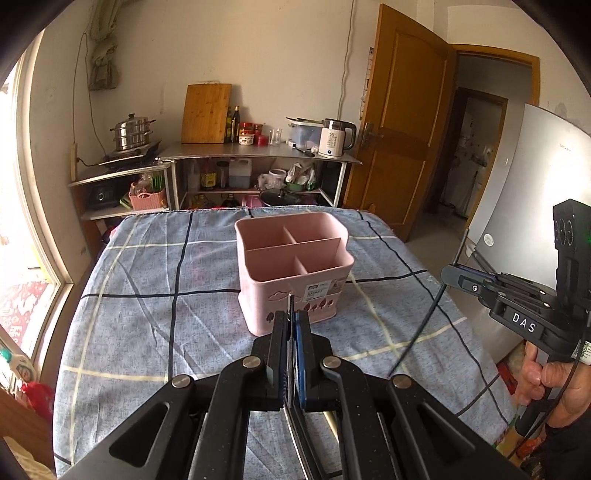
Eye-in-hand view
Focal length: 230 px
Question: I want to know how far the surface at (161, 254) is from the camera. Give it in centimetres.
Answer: 42 cm

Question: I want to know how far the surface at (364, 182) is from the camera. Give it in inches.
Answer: 59 in

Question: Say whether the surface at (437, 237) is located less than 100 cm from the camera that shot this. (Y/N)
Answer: N

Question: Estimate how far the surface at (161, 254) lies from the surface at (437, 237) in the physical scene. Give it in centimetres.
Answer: 272 cm

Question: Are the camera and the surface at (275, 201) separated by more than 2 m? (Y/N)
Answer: N

